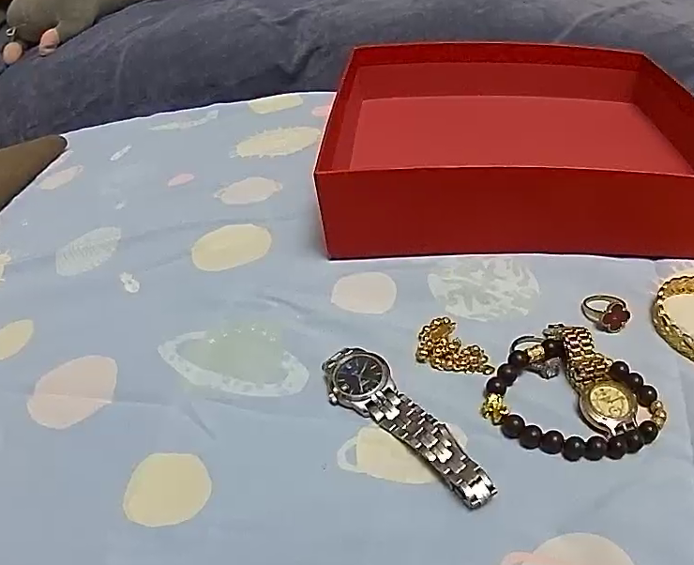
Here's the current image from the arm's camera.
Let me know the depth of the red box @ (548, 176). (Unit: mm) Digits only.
254
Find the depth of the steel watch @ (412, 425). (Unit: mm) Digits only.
203
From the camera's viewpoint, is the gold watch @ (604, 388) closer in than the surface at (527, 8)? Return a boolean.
True
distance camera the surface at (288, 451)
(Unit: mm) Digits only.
203
